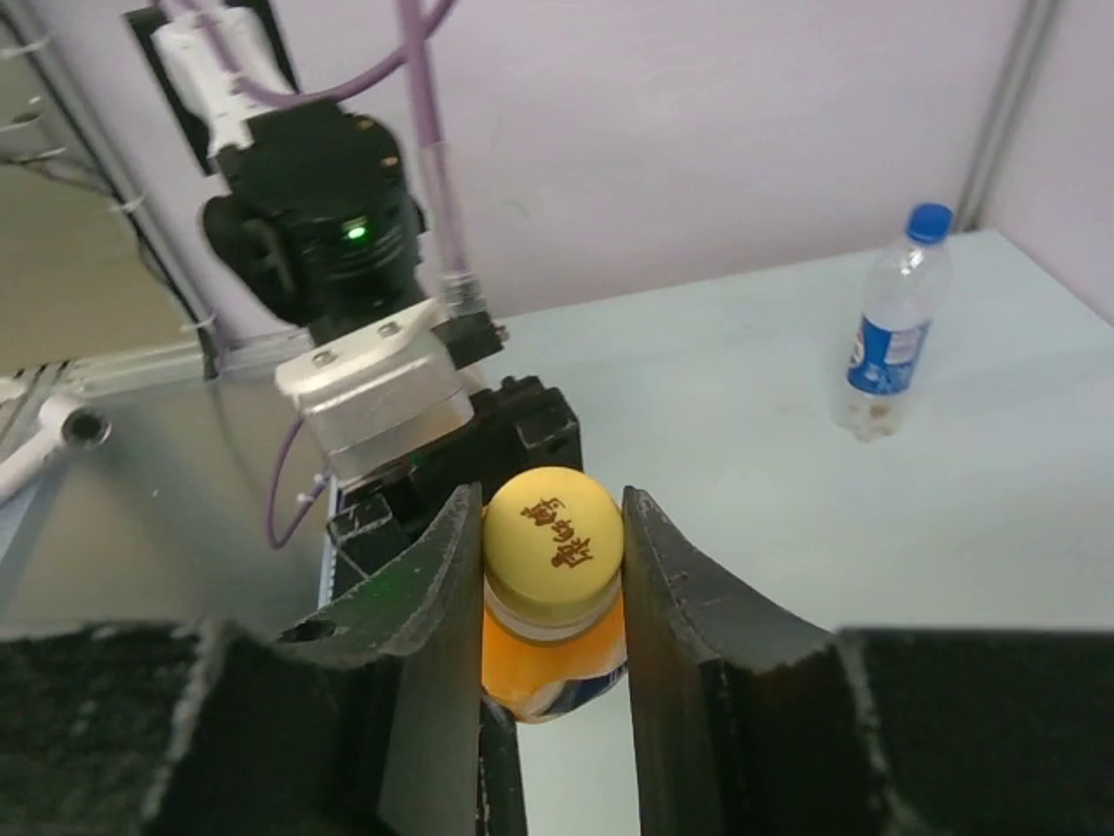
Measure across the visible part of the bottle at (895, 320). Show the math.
Real span ~ 5.4 cm
Endpoints: (863, 309), (926, 331)
Span in pixels = sqrt((926 - 863)**2 + (331 - 309)**2) = 67 px
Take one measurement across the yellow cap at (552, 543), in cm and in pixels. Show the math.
Real span ~ 3.1 cm
Endpoints: (552, 467), (552, 624)
Span in pixels = 624 - 467 = 157 px
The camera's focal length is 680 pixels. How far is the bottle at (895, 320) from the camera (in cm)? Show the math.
Distance = focal length * real span / span in pixels = 680 * 5.4 / 67 = 54.8 cm
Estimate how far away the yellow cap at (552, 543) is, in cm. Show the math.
Distance = focal length * real span / span in pixels = 680 * 3.1 / 157 = 13.4 cm
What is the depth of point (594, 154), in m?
0.804
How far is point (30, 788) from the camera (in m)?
0.030
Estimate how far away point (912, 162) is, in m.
0.872
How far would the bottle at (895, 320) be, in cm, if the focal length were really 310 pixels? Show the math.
Distance = focal length * real span / span in pixels = 310 * 5.4 / 67 = 25.0 cm
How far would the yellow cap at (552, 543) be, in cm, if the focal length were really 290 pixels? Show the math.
Distance = focal length * real span / span in pixels = 290 * 3.1 / 157 = 5.7 cm
